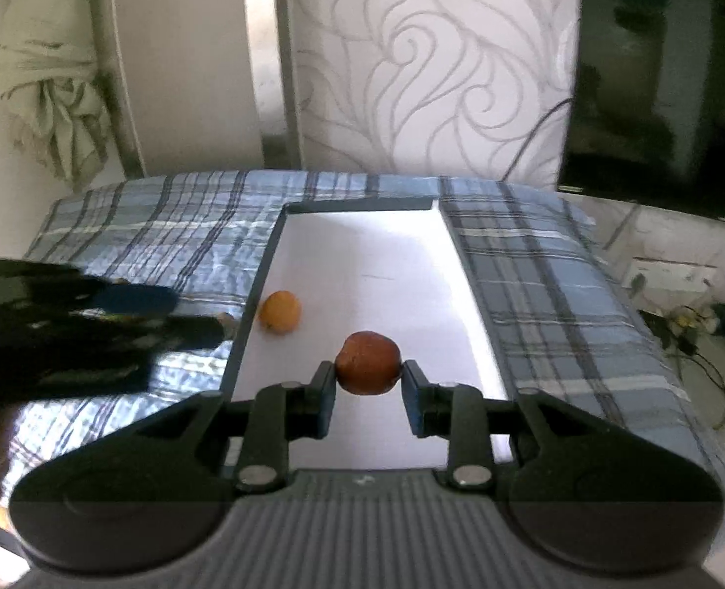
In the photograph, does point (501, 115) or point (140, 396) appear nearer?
point (140, 396)

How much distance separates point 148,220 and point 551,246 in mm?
548

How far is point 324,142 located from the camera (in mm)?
628

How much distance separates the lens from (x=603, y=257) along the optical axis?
0.414 m

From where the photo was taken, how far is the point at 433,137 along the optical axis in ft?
1.955

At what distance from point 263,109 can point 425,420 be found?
587mm

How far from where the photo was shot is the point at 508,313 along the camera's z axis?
31.0 cm

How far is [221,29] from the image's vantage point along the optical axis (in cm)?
45.3

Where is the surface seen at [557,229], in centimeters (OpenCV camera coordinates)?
(24.5, -8.1, 41.2)

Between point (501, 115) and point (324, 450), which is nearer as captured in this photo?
point (324, 450)

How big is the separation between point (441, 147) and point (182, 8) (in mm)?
534

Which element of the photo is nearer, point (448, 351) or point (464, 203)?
point (448, 351)

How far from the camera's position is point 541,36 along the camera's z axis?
44.0 cm

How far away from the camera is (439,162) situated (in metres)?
0.625

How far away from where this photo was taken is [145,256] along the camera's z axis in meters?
0.404

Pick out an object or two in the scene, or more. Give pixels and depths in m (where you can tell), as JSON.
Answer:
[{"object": "cloth", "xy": [163, 224], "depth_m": 0.462}, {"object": "orange", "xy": [281, 311], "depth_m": 0.282}, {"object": "dark television", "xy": [666, 91]}, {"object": "swirl-patterned wall", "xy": [434, 76], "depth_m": 0.523}, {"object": "reddish-brown fruit", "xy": [368, 363], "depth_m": 0.136}]

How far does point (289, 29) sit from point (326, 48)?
72mm

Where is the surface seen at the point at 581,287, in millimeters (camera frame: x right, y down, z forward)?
(226, -6, 331)
